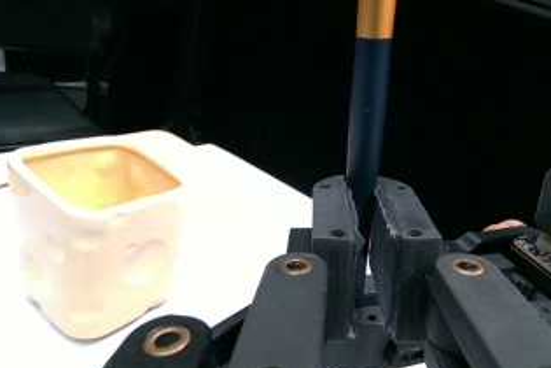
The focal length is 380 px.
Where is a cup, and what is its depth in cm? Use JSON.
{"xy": [95, 237], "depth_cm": 20.7}
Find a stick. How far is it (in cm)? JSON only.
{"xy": [369, 106], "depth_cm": 9.9}
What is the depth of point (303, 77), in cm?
96.4
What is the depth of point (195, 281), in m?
0.333
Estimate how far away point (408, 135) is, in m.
0.803
